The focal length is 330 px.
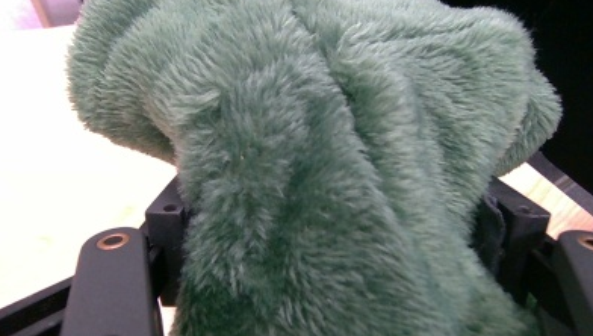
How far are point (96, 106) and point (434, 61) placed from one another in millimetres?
78

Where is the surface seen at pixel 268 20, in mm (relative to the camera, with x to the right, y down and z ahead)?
(-6, -30, 67)

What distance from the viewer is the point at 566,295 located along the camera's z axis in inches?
2.30

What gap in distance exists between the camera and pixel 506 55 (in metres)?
0.07

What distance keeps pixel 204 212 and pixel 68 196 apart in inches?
9.26

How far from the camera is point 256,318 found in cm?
6.1

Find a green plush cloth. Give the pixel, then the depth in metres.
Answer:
(330,177), 0.062 metres

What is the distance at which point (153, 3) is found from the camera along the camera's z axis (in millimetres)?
74

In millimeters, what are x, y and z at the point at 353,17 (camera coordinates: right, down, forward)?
(12, -32, 70)

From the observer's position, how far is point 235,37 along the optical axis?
0.221ft

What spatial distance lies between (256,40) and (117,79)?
0.03 m

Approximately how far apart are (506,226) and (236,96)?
6.4 centimetres

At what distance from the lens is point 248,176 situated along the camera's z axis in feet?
0.21

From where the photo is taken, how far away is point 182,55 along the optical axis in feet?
0.23

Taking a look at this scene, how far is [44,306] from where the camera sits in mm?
62
